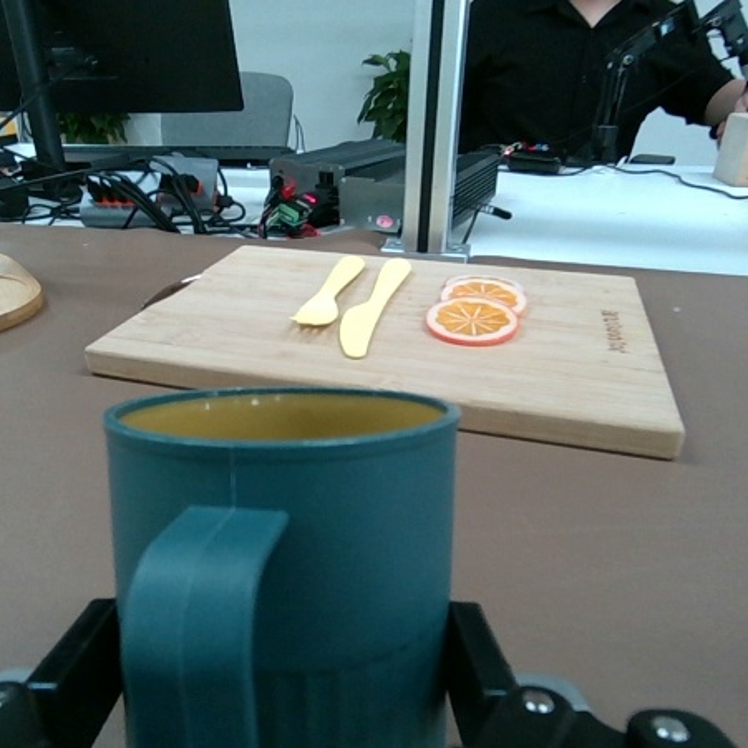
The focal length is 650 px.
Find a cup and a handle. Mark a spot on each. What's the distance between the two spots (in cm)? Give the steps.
Cup: at (281, 514), depth ≈ 10.9 cm
Handle: at (193, 592), depth ≈ 9.8 cm
Difference in the image plane ≈ 1.6 cm
Depth difference = 10.9 - 9.8 = 1.1 cm
Distance = sqrt(difference in the image plane^2 + depth difference^2) = sqrt(1.6^2 + 1.1^2) = 1.9 cm
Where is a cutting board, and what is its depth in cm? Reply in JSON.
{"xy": [579, 380], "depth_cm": 34.3}
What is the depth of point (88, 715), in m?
0.132
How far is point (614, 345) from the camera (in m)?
0.381
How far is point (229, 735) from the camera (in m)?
0.098
